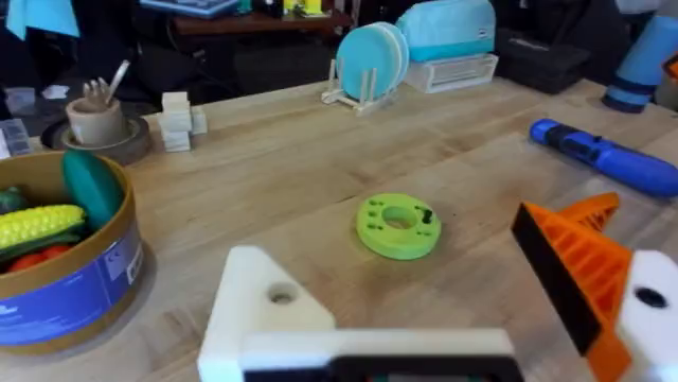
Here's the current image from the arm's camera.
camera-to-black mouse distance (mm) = Black mouse not visible
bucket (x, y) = x=73, y=287
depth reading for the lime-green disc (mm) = 429
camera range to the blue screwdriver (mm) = 537
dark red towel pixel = Not in view
